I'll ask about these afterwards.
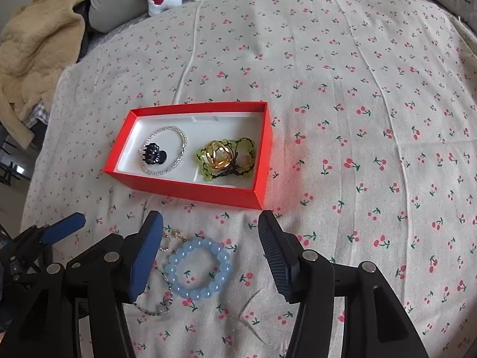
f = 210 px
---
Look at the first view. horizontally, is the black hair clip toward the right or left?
Left.
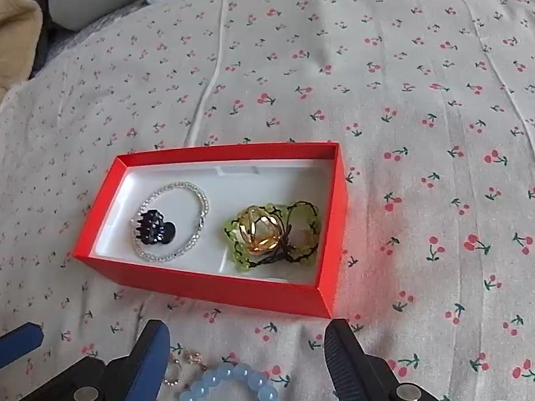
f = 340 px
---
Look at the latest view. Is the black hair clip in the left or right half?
Left.
